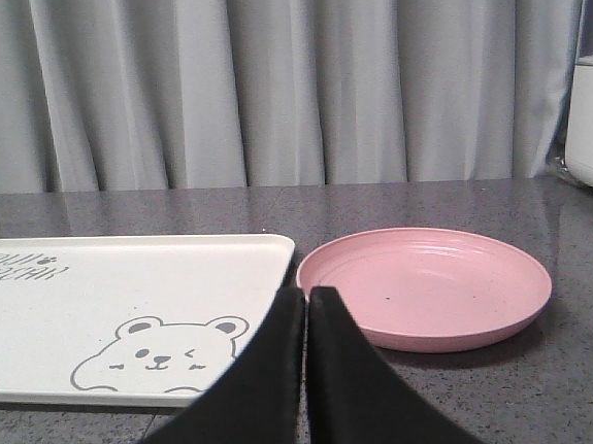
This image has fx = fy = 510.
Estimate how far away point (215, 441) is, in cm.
6.1
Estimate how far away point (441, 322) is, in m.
0.382
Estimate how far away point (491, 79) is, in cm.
74.5
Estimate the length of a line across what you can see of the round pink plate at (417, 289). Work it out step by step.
True span ~ 18.9 cm
Endpoints: (297, 281), (547, 299)
Apparent span = sqrt((547 - 297)**2 + (299 - 281)**2) = 251 px
